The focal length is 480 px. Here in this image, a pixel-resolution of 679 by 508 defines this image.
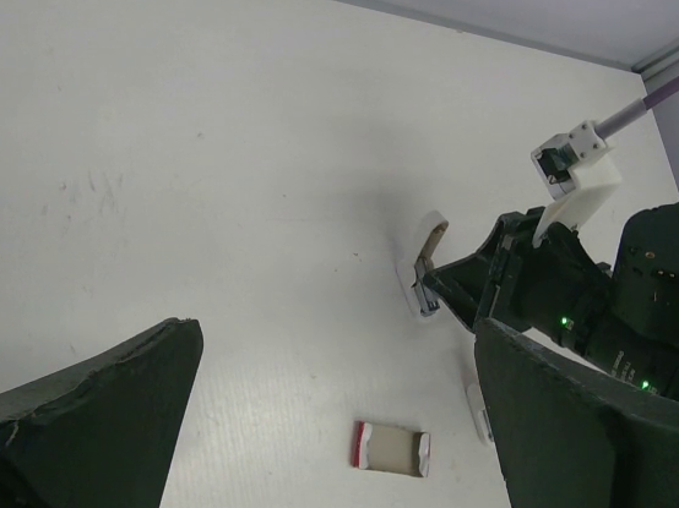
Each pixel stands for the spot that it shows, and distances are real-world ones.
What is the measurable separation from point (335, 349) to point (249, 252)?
11.2 cm

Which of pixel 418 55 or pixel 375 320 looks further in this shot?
pixel 418 55

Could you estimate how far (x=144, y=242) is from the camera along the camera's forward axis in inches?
14.60

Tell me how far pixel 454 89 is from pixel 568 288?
1.124 feet

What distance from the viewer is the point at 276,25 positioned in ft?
1.597

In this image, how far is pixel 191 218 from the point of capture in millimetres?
394

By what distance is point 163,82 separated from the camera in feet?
1.360

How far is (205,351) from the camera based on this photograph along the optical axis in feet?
1.213

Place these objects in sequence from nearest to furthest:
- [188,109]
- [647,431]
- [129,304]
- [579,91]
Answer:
[647,431]
[129,304]
[188,109]
[579,91]

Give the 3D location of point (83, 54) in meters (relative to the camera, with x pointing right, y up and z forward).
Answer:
(-0.209, 0.163, 0.390)

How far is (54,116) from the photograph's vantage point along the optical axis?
0.366 meters

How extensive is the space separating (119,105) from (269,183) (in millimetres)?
137

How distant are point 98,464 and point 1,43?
402 mm

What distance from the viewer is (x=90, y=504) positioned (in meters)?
0.085

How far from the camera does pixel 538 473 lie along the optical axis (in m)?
0.100

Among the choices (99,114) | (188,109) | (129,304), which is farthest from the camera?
(188,109)

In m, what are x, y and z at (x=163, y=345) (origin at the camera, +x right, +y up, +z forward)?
(-0.045, -0.023, 0.121)

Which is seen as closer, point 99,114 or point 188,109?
point 99,114

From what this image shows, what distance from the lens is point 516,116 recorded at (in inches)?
24.63

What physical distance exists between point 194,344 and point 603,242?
0.633 metres

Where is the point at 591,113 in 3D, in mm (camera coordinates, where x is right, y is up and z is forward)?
(369, 206, 710)

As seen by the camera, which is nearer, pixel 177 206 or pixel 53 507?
pixel 53 507

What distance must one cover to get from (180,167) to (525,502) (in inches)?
14.40
